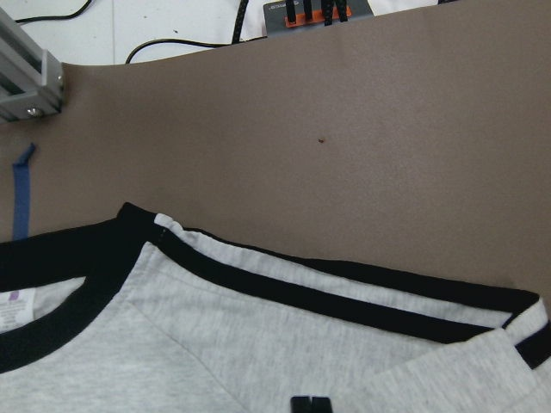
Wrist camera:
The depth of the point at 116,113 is 0.253m.
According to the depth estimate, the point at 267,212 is 0.227m from the camera.
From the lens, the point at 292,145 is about 0.237m away.
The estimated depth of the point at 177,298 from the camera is 0.213m.
